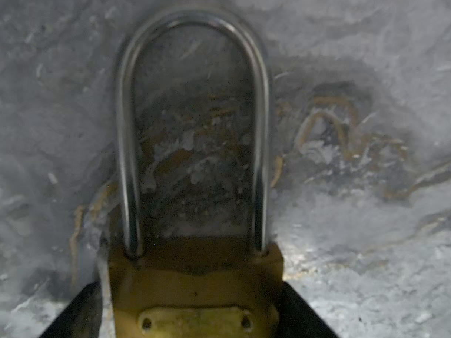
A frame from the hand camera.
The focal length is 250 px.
Looking at the photo, should the gripper move up or down to increase its distance from the long steel shackle at (x=124, y=121)?
down

Is the long steel shackle at (x=124, y=121) placed to the left of the hand? Write 1 for yes and 0 for no.
1

